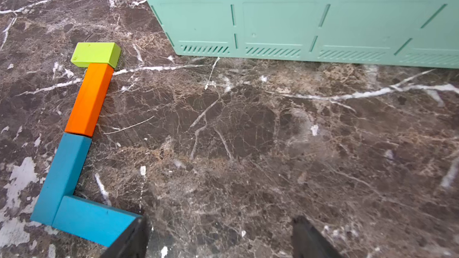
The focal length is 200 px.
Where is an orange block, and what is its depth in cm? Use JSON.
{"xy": [82, 122], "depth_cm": 24.3}
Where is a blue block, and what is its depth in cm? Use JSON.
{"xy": [62, 178], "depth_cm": 22.3}
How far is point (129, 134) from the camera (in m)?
0.244
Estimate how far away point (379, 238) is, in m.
0.174
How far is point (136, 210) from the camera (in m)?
0.214
